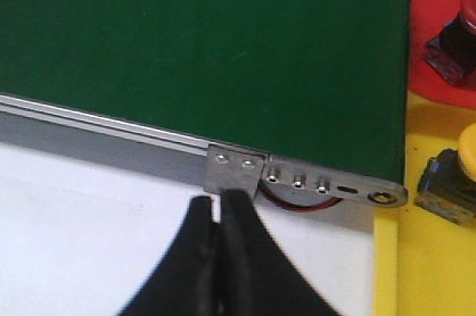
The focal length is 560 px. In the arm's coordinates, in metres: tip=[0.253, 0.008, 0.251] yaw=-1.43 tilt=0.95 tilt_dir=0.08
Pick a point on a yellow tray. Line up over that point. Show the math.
Yellow tray: at (468, 281)
Spot straight below the gripper: below the image
Gap right in the image ~ 0.169 m
Gap up in the image ~ 0.053 m
Image right, in the arm's axes = (cos(yaw), sin(yaw)) = (cos(-1.43), sin(-1.43)) = (0.140, -0.990)
Image up, in the arm's axes = (-sin(yaw), cos(yaw)) = (0.990, 0.140)
Move = gap right * image right + gap up * image up = 0.169 * (0.140, -0.990) + 0.053 * (0.990, 0.140) = (0.076, -0.160) m
Goal = tip + move = (0.253, 0.008) + (0.076, -0.160) = (0.329, -0.152) m
Distance to move = sqrt(0.076**2 + (-0.160)**2) = 0.177 m
Already lined up (within 0.02 m)? 0.177 >= 0.02, so no
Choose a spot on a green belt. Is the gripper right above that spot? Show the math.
Green belt: at (116, 18)
Spot straight below the gripper: below the image
Gap right in the image ~ -0.054 m
Gap up in the image ~ 0.192 m
Image right, in the arm's axes = (cos(yaw), sin(yaw)) = (cos(-1.43), sin(-1.43)) = (0.140, -0.990)
Image up, in the arm's axes = (-sin(yaw), cos(yaw)) = (0.990, 0.140)
Move = gap right * image right + gap up * image up = -0.054 * (0.140, -0.990) + 0.192 * (0.990, 0.140) = (0.183, 0.080) m
Goal = tip + move = (0.253, 0.008) + (0.183, 0.080) = (0.436, 0.088) m
Distance to move = sqrt(0.183**2 + 0.080**2) = 0.200 m
Lined up (within 0.02 m)? 0.200 >= 0.02, so no
